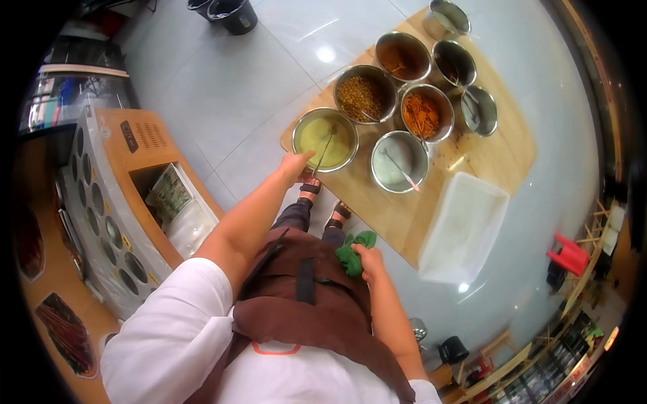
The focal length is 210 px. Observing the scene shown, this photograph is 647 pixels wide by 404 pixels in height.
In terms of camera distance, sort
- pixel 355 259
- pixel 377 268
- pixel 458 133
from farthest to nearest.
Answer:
pixel 458 133
pixel 355 259
pixel 377 268

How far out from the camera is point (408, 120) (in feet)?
1.724

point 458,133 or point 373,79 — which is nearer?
point 373,79

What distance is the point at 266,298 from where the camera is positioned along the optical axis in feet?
0.762

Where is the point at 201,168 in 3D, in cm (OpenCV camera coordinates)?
(-74.6, -20.6, 106.0)

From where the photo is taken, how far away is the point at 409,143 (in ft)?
1.836

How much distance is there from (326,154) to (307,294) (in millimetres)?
383

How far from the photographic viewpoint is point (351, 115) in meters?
0.531

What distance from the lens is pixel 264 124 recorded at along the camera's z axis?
100.6 cm

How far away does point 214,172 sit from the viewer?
3.526ft

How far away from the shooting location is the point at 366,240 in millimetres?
506

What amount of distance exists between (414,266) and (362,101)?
589 mm

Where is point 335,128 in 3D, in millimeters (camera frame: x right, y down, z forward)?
(22, -208, 549)

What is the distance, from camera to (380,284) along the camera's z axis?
0.425m

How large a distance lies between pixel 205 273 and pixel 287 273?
0.234 metres

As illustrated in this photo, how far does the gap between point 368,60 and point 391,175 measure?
13.99 inches

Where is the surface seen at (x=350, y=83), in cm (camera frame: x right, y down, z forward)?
(5.9, -31.9, 48.9)

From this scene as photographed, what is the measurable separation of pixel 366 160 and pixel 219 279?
488mm

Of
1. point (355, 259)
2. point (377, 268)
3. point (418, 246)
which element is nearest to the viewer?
point (377, 268)

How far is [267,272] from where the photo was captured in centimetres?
41.0

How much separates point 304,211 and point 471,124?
817 millimetres

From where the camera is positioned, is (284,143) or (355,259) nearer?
(355,259)
